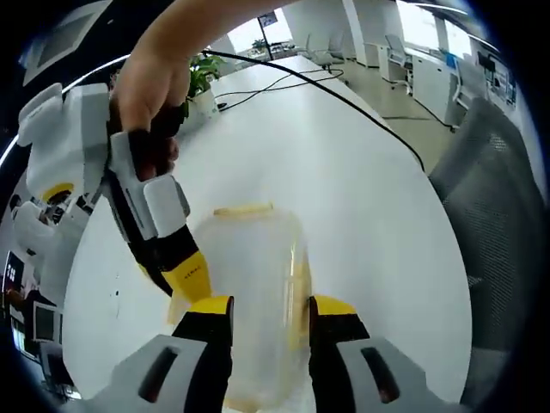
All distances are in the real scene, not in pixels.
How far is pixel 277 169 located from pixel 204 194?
14.0 centimetres

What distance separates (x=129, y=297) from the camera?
0.236m

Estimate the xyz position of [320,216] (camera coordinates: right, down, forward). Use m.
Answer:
(0.062, 0.004, 0.229)

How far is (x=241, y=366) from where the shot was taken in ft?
0.480

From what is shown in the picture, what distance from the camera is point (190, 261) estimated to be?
10.9cm

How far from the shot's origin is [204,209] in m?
0.297

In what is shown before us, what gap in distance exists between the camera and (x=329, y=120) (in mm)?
354

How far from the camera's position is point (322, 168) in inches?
10.85

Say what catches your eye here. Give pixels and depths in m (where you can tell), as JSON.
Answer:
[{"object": "potted plant", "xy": [202, 83], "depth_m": 0.470}, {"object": "white table", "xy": [344, 172], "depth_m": 0.259}, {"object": "yellow latch", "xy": [244, 208], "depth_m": 0.272}, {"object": "grey mesh chair", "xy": [498, 199]}, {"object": "black cable", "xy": [345, 100]}, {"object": "clear plastic container", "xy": [258, 249]}]

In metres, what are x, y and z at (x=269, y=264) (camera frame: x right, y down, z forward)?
(-0.003, 0.061, 0.211)

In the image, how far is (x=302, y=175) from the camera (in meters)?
0.279

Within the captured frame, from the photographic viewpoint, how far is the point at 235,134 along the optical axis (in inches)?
16.77

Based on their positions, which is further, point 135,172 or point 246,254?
point 246,254

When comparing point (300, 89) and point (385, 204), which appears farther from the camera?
point (300, 89)

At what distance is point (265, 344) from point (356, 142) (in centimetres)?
34.2

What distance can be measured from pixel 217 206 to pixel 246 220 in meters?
0.067

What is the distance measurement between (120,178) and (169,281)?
7.4cm

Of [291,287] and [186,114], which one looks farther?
[186,114]
